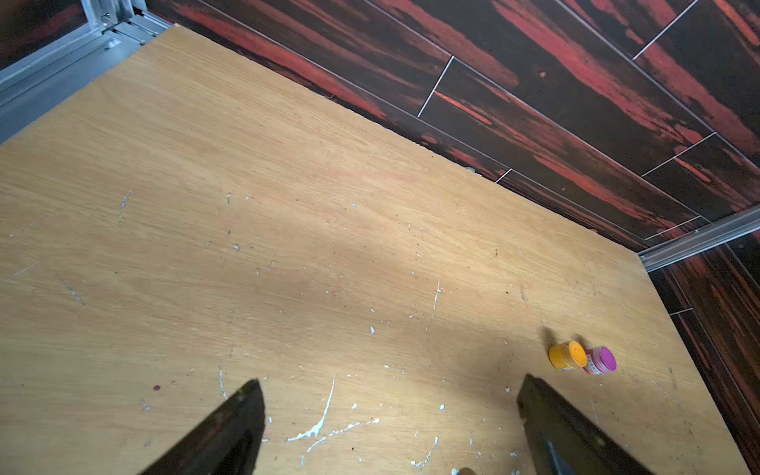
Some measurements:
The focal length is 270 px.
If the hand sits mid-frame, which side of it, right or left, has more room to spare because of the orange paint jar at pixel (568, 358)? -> left
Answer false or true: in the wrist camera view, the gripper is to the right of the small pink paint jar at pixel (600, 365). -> false
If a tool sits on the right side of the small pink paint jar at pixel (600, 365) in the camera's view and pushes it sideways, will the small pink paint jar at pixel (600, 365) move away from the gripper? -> no
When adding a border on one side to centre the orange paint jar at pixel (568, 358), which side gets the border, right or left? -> right
